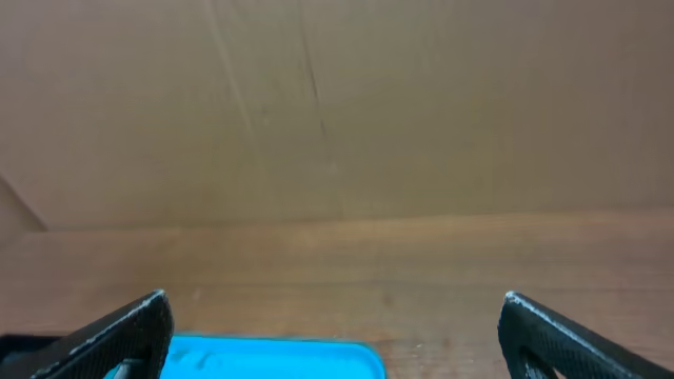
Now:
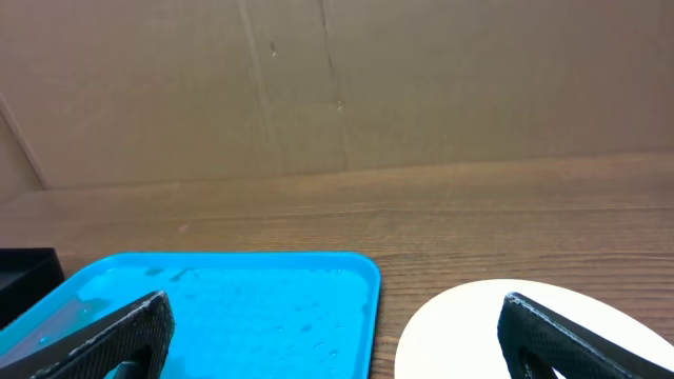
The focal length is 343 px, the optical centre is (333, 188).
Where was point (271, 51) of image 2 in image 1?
[262, 115]
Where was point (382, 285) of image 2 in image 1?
[387, 377]
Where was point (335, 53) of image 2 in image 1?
[327, 119]
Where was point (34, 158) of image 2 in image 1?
[26, 203]
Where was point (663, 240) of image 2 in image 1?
[623, 330]
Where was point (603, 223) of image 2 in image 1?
[575, 306]
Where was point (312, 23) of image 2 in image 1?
[303, 92]
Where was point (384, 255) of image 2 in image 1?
[385, 340]
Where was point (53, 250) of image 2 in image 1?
hidden
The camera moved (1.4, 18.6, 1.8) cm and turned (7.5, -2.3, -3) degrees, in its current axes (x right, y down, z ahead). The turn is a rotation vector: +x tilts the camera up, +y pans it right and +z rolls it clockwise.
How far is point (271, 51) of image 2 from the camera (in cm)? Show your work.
In image 1: (262, 115)
Lens distortion: small
With the camera's turn undone = (262, 115) rotated by (-7.5, 2.3, 3) degrees = (280, 158)
Parallax in y = 158 - 51 = 107 px
Pixels from centre = 158 - 188 = -30 px
Depth = (focal length * move down - pixels from centre * move ahead) / parallax = (343 * 18.6 - (-30) * 1.8) / 107 = (6379.8 - (-54)) / 107 = 6433.8 / 107 = 60.1 cm
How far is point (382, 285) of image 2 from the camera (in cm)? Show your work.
In image 1: (387, 377)
Lens distortion: small
With the camera's turn undone = (387, 377) rotated by (-7.5, 2.3, 3) degrees = (394, 445)
Parallax in y = 445 - 285 = 160 px
Pixels from centre = 445 - 188 = 257 px
Depth = (focal length * move down - pixels from centre * move ahead) / parallax = (343 * 18.6 - 257 * 1.8) / 160 = (6379.8 - 462.6) / 160 = 5917.2 / 160 = 37.0 cm
